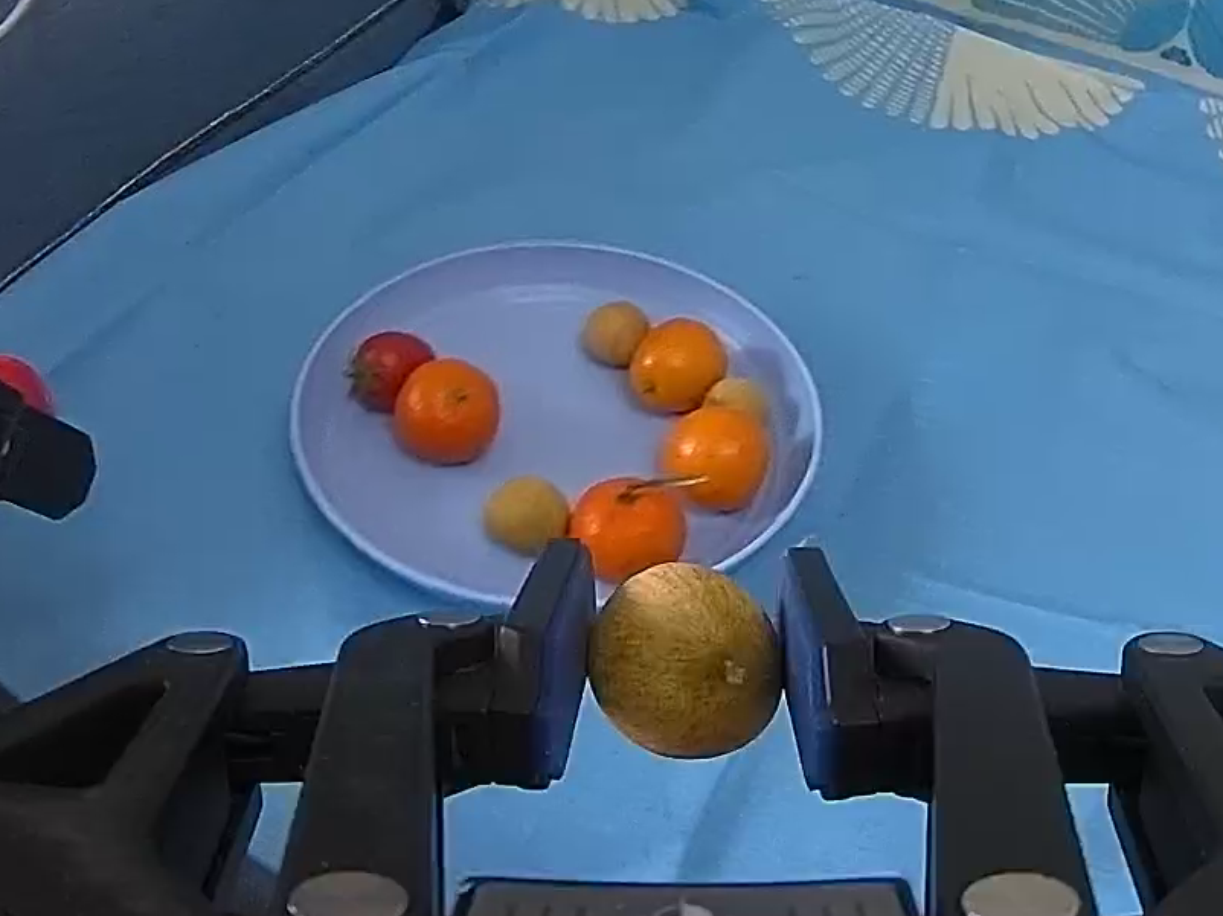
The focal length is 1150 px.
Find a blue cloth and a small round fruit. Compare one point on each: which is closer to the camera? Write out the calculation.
Blue cloth: at (1110, 392), depth ≈ 47.8 cm
Small round fruit: at (450, 400), depth ≈ 40.4 cm
Comparison: 40.4 < 47.8
Closer to the camera: small round fruit
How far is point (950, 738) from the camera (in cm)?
8.0
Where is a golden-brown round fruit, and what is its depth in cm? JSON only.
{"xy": [686, 675], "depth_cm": 12.3}
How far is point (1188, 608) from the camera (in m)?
0.382
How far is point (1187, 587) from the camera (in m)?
0.390
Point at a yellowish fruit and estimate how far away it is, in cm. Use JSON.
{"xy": [610, 331], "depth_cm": 46.1}
